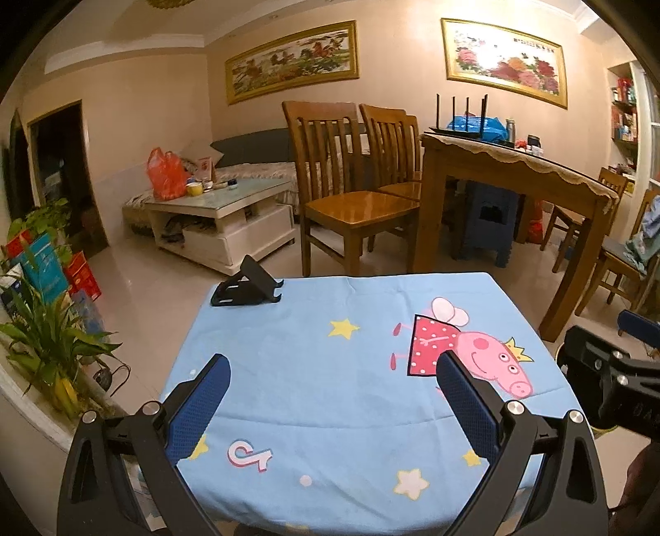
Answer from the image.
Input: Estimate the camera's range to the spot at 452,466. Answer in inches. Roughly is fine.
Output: 8in
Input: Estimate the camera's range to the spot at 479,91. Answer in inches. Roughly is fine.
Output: 57in
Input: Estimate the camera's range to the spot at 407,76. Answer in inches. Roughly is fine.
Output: 66in
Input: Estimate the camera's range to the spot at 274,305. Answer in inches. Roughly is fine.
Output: 18in
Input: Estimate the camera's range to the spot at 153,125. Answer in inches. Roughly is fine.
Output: 85in
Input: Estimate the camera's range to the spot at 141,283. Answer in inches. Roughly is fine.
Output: 57in
